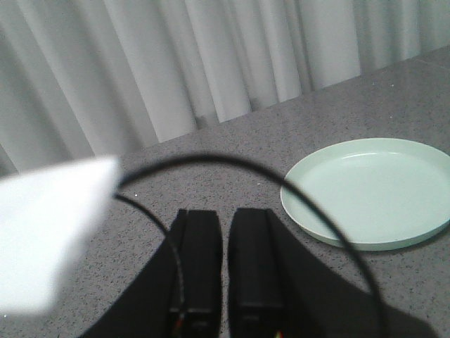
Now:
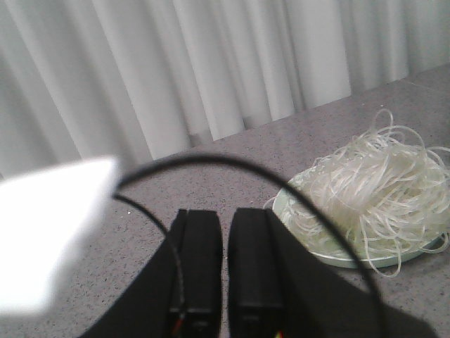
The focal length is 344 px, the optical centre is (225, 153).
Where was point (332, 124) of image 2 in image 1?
[341, 105]
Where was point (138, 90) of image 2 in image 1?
[143, 72]
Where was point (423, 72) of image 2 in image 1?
[436, 50]
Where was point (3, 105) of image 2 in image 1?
[9, 89]
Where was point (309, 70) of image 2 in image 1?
[318, 49]
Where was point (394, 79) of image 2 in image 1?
[405, 58]
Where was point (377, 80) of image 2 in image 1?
[388, 59]
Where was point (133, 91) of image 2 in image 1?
[138, 73]
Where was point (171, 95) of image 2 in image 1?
[176, 77]
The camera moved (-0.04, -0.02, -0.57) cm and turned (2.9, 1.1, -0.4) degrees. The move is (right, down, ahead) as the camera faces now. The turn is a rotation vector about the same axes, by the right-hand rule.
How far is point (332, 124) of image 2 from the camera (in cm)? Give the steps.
Match in image 1: (341, 105)
Lens distortion: small
With the camera's turn undone = (341, 105) rotated by (-2.9, -1.1, 0.4) degrees = (333, 124)
Shift in x = 333 − 332 = 1 px, too small to triangulate
Depth ≈ 62.1 cm
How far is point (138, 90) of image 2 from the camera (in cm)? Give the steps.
Match in image 1: (143, 72)
Lens distortion: small
With the camera's turn undone = (143, 72) rotated by (-2.9, -1.1, 0.4) degrees = (137, 89)
Shift in x = 137 − 138 = -1 px, too small to triangulate
Depth ≈ 64.7 cm
